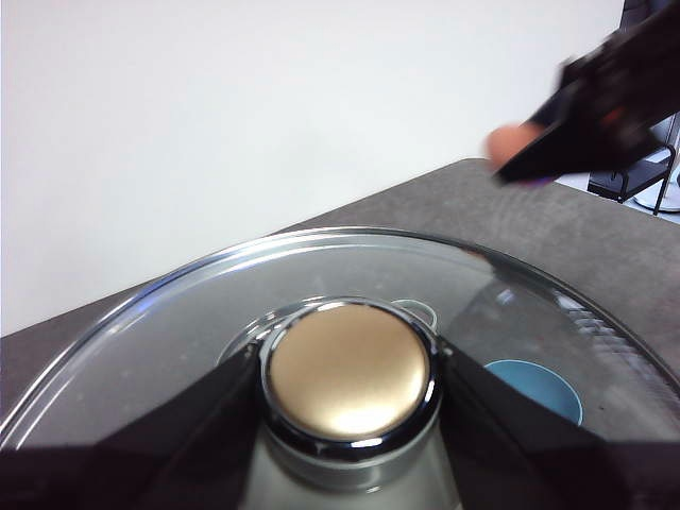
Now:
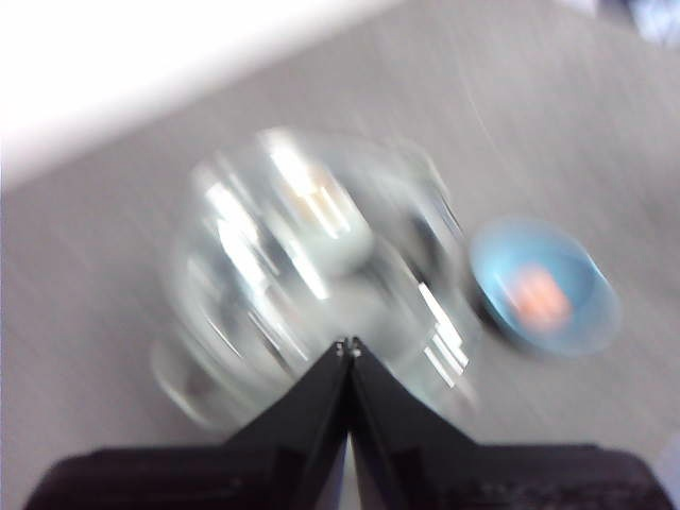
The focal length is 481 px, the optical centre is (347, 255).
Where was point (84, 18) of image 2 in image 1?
[158, 196]
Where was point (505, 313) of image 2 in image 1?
hidden
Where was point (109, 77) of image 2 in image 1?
[171, 239]
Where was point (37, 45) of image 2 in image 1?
[119, 215]
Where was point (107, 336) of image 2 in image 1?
hidden
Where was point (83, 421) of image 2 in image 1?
out of view
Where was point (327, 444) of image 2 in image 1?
on the gripper
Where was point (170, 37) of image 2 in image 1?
[222, 209]
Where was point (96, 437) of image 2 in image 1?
out of view
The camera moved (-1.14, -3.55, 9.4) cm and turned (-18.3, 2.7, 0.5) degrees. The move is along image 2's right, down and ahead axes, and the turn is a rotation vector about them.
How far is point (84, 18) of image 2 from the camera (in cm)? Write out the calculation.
Same point in image 1: (158, 196)
Lens distortion: small
Without the rotation = (158, 196) rotated by (18.3, -2.7, -0.5) degrees = (110, 26)
Parallax in x = 110 - 84 = 26 px
Pixels from centre = 110 - 347 = -237 px
Depth = (focal length · move right - pixels from centre · move ahead) / parallax = (481 · (-1.14) - (-237) · 9.4) / 26 = (-548.34 - (-2227.8)) / 26 = 1679.46 / 26 = 64.6 cm
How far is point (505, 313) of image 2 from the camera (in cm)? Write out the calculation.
Same point in image 1: hidden, so can't triangulate
Depth by eye ≈ 45.6 cm
